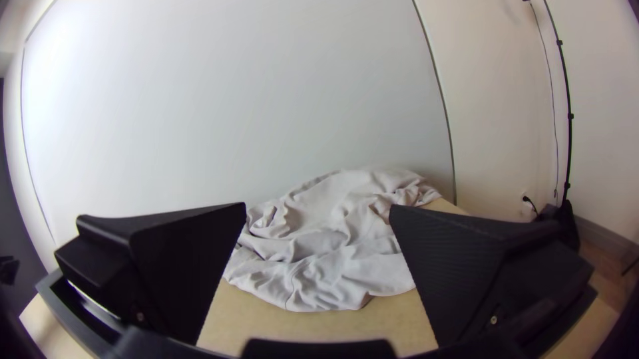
(1) What's the distance to pixel (388,283) from the camera position (centimeters)?
Solution: Approximately 21.5 centimetres.
(2) Tell me the distance from the camera to pixel (370,94). (Unit: centimeters)
Solution: Approximately 60.1 centimetres.
(3) What distance is pixel (227,137) from the camera at (centimeters)?
Solution: Approximately 55.2 centimetres.
(4) Find the depth of pixel (124,125). (Unit: centimeters)
Solution: Approximately 48.9 centimetres.
